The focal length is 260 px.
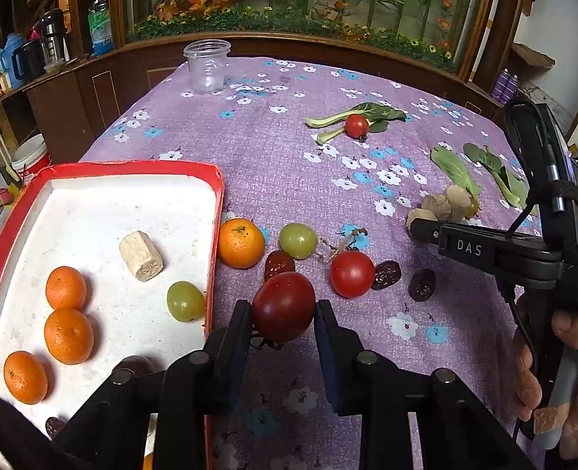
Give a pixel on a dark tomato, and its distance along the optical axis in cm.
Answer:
(284, 305), 10.9 cm

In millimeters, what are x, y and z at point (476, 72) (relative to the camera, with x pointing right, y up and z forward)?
(1188, 1026, 1096)

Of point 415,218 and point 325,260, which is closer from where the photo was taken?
point 325,260

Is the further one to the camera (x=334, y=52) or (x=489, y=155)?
(x=334, y=52)

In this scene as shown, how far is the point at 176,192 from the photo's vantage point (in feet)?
0.72

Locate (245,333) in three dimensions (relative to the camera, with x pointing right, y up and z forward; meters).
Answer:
(-0.017, -0.039, 0.099)

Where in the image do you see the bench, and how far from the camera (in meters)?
[279,165], 0.270 meters

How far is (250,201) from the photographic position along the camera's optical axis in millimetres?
232

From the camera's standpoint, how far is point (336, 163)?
284mm

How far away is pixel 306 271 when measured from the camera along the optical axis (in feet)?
0.64

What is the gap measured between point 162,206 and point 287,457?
21.2 cm

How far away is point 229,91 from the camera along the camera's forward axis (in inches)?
15.38

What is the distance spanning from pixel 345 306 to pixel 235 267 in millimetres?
83

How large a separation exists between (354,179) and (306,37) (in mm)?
1072

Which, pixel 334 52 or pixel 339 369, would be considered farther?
pixel 334 52

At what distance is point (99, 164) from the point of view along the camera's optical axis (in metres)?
0.19

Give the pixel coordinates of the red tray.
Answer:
(213, 233)

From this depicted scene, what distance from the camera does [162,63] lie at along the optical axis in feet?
3.14

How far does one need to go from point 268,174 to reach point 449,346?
0.730ft

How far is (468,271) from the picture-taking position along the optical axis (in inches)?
8.35
